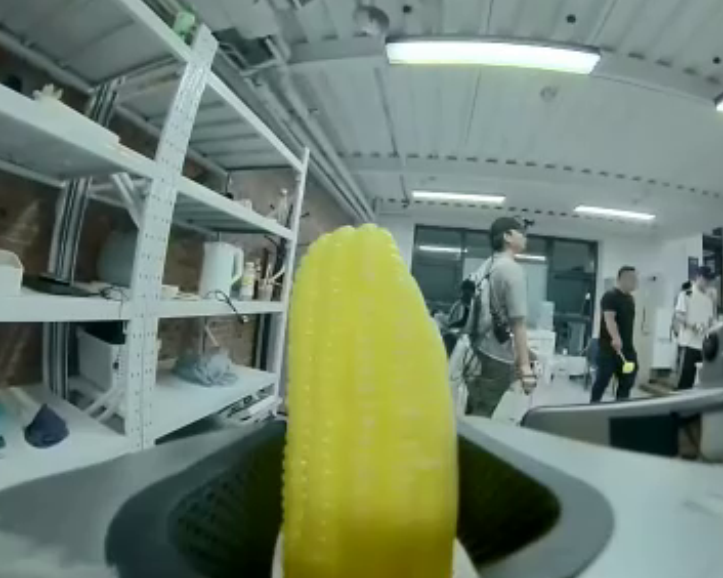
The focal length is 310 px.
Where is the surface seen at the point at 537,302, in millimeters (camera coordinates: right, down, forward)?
(2870, 245, 4711)

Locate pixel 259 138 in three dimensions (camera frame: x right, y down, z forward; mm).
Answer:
(-505, -742, 1378)

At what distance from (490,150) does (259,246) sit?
2.60 metres

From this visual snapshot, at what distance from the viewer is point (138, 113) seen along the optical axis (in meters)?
1.14

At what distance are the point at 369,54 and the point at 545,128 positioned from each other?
1823 millimetres

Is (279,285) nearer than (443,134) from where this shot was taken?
Yes

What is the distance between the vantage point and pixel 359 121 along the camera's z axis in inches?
111.01

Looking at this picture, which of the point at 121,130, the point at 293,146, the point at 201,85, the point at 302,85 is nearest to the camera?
the point at 201,85

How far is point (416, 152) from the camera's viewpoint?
10.904ft

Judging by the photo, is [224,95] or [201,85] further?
[224,95]

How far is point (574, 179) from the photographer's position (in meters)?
3.08

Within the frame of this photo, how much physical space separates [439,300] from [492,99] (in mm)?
3336

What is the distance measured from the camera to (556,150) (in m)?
2.77

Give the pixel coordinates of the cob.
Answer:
[367, 492]

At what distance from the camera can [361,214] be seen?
488.4 centimetres

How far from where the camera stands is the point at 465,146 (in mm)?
3037

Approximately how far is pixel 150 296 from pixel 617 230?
6.25 meters

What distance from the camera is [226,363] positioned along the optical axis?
1392 millimetres
